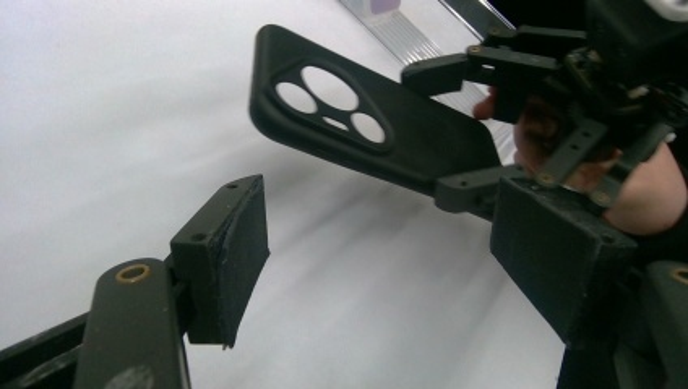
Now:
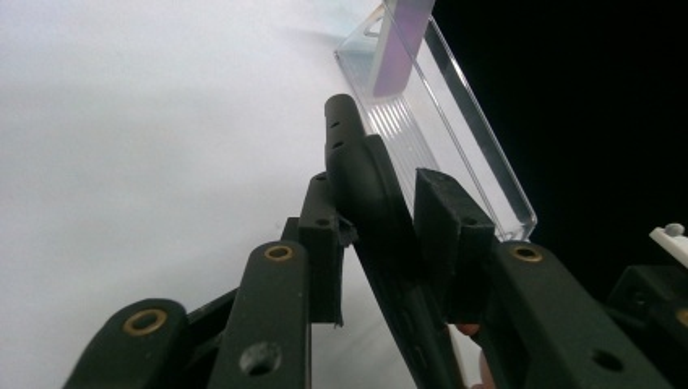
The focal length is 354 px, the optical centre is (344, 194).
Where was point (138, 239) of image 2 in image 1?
[213, 143]
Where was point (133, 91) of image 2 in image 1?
[173, 42]
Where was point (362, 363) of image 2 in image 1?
[431, 225]
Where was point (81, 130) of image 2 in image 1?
[145, 74]
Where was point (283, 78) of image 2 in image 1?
[288, 16]
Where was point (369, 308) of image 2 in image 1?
hidden
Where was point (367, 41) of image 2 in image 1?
out of view
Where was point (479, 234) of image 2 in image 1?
on the gripper
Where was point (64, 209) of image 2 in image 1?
[152, 128]
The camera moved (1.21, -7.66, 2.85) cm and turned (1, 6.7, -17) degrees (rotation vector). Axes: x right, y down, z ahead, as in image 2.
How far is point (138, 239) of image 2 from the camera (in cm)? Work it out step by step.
Same point in image 1: (213, 143)
Lens distortion: small
With the camera's turn undone = (213, 143) rotated by (-1, -6.7, 17) degrees = (186, 103)
Shift in y = 103 - 239 = -136 px
Pixels from centre = 103 - 194 = -91 px
Depth = (focal length * move down - pixels from centre * move ahead) / shift = (354 * (-7.66) - (-91) * 2.85) / (-136) = (-2711.64 - (-259.35)) / (-136) = -2452.29 / (-136) = 18.0 cm
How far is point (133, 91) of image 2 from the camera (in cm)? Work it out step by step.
Same point in image 1: (173, 42)
Lens distortion: small
With the camera's turn undone = (173, 42) rotated by (-1, -6.7, 17) degrees = (176, -11)
Shift in y = -11 - 91 = -102 px
Pixels from centre = -11 - 194 = -205 px
Depth = (focal length * move down - pixels from centre * move ahead) / shift = (354 * (-7.66) - (-205) * 2.85) / (-102) = (-2711.64 - (-584.25)) / (-102) = -2127.39 / (-102) = 20.9 cm
